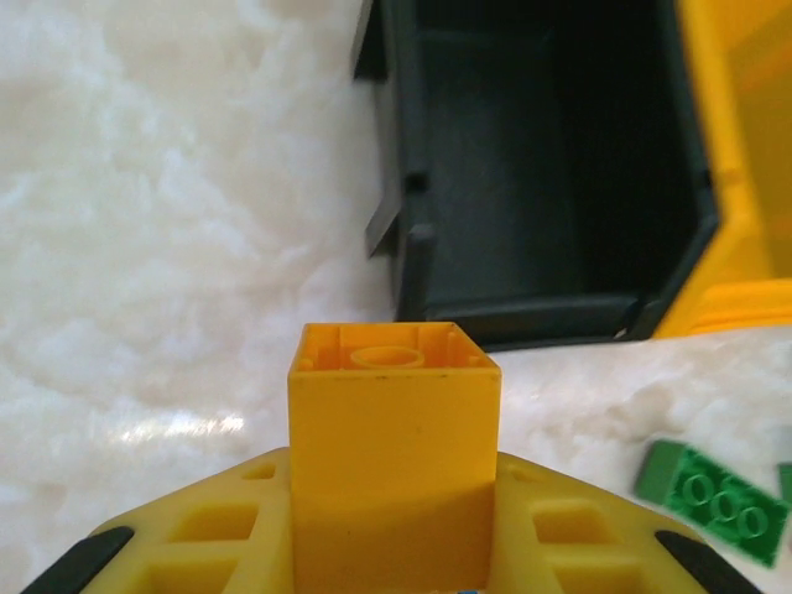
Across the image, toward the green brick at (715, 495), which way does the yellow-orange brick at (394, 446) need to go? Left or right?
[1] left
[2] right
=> [2]
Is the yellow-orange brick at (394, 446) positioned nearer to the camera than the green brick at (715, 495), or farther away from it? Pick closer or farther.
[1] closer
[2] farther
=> [1]
